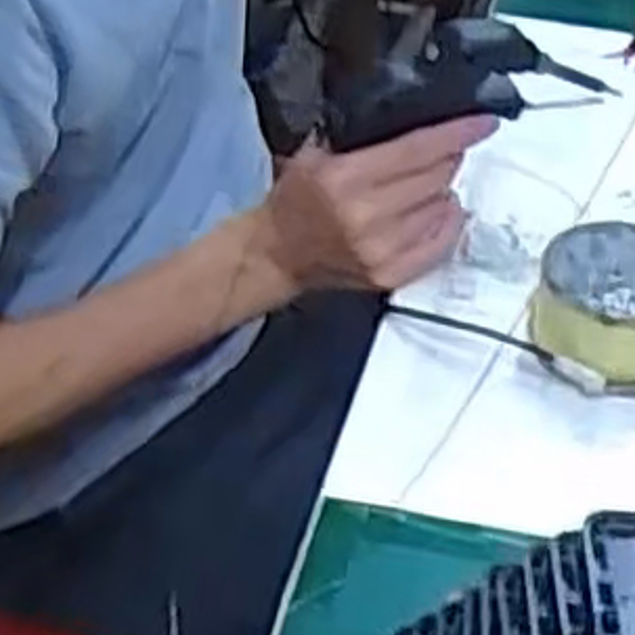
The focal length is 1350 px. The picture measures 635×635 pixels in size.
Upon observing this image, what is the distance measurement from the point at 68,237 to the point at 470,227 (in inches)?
9.53

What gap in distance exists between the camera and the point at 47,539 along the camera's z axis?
2.852 feet

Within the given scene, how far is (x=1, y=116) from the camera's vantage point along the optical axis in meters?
0.631

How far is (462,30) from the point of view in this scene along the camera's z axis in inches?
26.87

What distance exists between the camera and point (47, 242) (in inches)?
32.16

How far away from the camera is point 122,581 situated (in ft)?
2.878

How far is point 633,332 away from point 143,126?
0.323 m

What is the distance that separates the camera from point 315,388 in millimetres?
866

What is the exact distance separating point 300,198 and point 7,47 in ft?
0.597

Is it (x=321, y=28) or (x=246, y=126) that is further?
(x=321, y=28)

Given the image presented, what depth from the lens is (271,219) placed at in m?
0.743

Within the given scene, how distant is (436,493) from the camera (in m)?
0.678

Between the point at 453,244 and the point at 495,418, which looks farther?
the point at 453,244

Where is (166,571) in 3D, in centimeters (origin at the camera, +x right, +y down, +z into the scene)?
(-9.0, 15.2, 86.5)

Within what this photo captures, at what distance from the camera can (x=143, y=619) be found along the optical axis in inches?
35.09

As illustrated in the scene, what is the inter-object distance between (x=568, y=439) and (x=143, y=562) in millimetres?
319

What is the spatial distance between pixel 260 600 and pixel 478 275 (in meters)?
0.253

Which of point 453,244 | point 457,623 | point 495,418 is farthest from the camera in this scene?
point 453,244

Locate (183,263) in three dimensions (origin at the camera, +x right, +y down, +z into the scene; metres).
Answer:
(-0.072, -0.030, 0.746)

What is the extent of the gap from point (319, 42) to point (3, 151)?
1.202m

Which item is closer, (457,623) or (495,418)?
(457,623)

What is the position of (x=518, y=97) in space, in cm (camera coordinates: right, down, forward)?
(11.0, -12.0, 73.0)

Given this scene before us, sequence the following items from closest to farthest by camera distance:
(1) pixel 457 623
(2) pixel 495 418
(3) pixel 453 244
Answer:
1. (1) pixel 457 623
2. (2) pixel 495 418
3. (3) pixel 453 244
